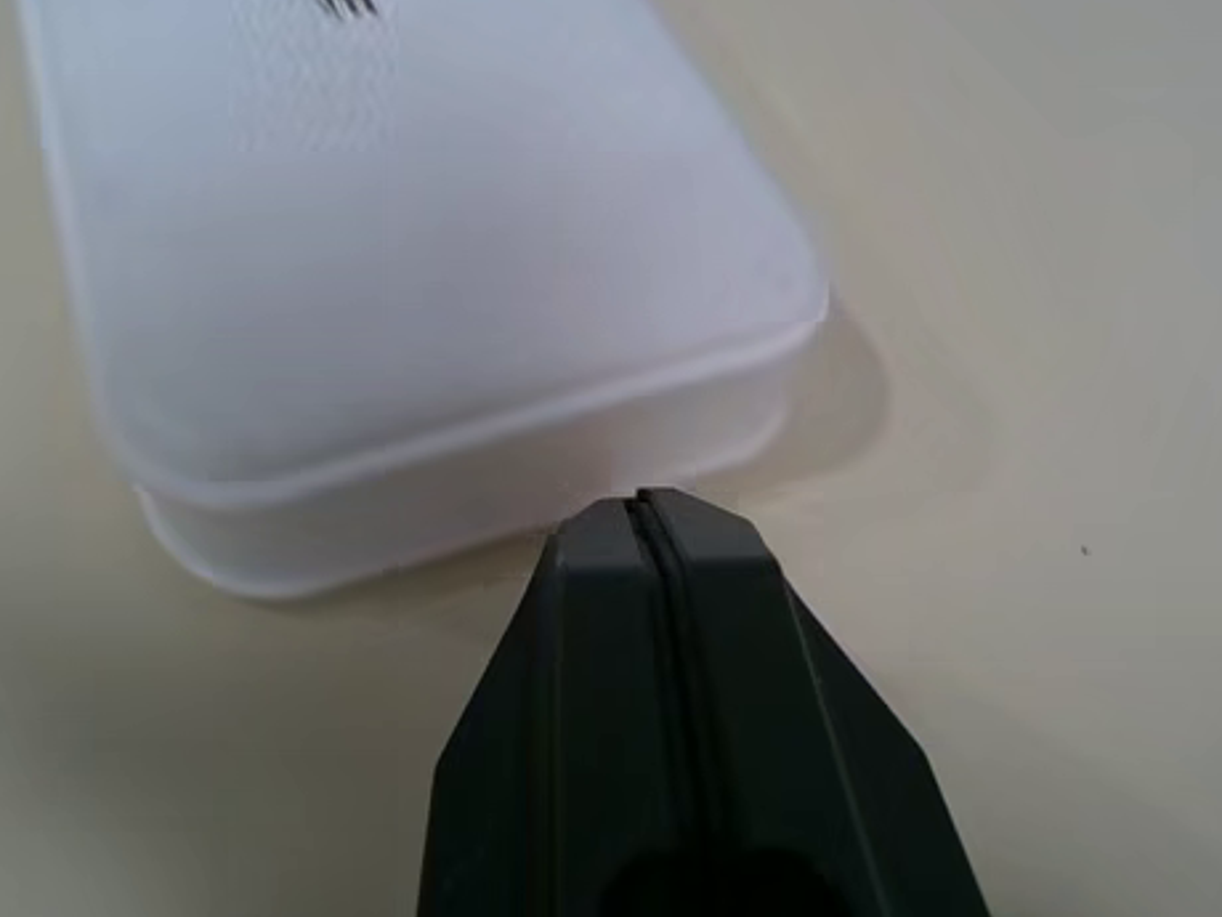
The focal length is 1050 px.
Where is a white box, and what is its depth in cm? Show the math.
Position in the image: (375, 62)
Edges: (59, 220), (708, 90)
Size in pixels = √((708 - 59)² + (220 - 90)²) = 662 px
Physical size ≈ 7.0 cm
Depth = focal length · physical size / size in pixels = 1050 · 7.0 / 662 = 11.1 cm
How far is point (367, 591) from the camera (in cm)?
10.6
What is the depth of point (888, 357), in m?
0.136
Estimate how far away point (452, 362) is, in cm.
9.4
